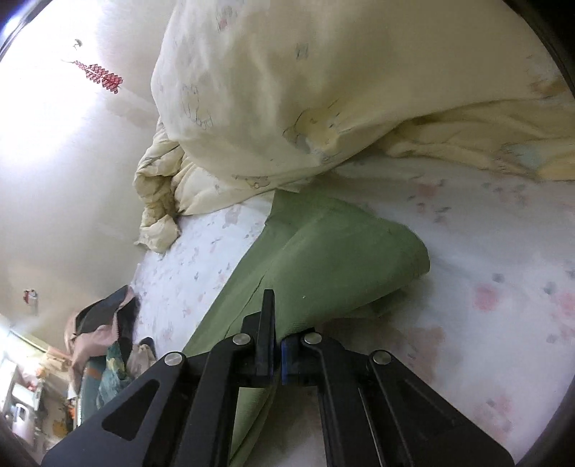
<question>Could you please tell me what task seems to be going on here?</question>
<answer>Picking up or handling a green cloth</answer>
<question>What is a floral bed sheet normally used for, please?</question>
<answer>Covering a mattress</answer>
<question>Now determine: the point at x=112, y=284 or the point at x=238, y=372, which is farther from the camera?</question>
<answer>point at x=112, y=284</answer>
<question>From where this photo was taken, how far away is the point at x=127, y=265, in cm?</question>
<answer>130.5</answer>
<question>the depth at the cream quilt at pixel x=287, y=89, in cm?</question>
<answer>11.9</answer>
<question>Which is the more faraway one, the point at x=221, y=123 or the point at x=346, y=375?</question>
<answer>point at x=221, y=123</answer>
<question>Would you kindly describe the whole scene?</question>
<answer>A black gripper reaches in from the bottom of the view towards a crumpled green cloth lying on a white sheet with a faint floral print. A large cream-coloured piece of bedding is bunched up behind it. Several less distinct items are visible at the lower left, and the upper left is very bright.</answer>
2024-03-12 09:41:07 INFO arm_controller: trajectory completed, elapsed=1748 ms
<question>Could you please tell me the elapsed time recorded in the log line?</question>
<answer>The recorded elapsed time is 1748 ms.</answer>
